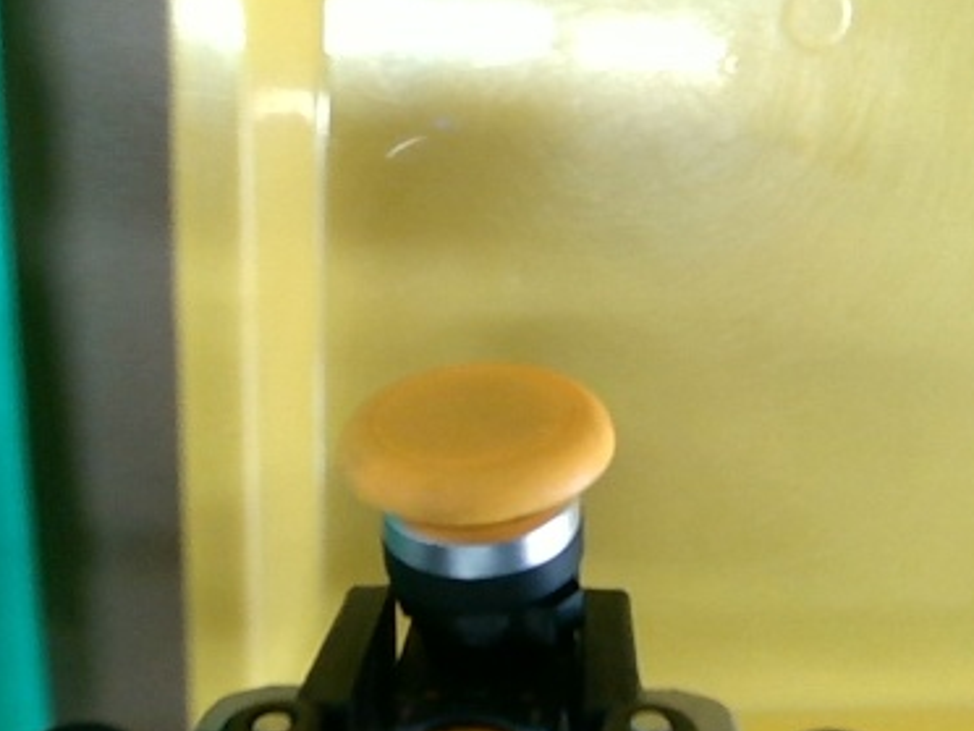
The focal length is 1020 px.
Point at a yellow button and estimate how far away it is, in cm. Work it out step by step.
Position in the image: (475, 451)
Edge pixels: (341, 453), (611, 453)
Size in pixels = 611 - 341 = 270 px
True size ≈ 3.9 cm
Distance from the camera = focal length * true size / size in pixels = 1020 * 3.9 / 270 = 14.7 cm
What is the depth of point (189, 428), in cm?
20.3
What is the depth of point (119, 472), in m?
0.229
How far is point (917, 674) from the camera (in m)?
0.260
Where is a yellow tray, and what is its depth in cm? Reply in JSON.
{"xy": [852, 58], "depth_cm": 22.7}
